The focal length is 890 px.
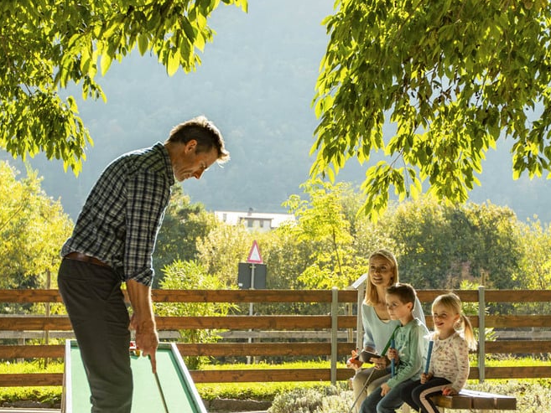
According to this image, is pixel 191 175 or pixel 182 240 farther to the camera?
pixel 182 240

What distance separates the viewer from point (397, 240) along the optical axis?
6308 centimetres

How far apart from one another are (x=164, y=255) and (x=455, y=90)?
5894 centimetres

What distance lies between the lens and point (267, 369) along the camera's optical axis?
12.2 meters

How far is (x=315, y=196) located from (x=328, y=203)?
0.49m

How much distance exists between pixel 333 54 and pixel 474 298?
6.56 metres

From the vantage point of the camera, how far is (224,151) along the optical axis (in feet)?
14.6

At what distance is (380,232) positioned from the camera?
62.4 m

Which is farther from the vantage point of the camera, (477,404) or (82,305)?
(477,404)

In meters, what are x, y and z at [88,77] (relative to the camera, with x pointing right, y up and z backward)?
(-1.94, 1.34, -9.37)

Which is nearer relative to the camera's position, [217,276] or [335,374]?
[335,374]

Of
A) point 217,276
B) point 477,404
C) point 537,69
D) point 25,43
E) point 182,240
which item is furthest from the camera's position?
point 182,240

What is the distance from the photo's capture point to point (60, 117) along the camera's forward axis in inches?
370

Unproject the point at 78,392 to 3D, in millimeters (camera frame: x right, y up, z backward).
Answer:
(-1704, -1610, -7646)

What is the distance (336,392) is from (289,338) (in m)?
22.7

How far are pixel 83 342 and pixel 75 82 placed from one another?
508 centimetres

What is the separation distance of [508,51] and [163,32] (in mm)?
3193

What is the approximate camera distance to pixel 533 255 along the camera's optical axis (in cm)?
5519

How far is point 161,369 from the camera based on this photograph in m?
8.16

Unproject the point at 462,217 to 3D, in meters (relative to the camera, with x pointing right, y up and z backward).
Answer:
(13.20, -0.78, -62.66)

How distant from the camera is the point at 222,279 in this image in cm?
4769

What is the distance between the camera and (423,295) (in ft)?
40.2

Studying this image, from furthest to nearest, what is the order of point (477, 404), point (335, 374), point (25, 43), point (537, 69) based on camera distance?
point (335, 374) > point (25, 43) > point (537, 69) > point (477, 404)
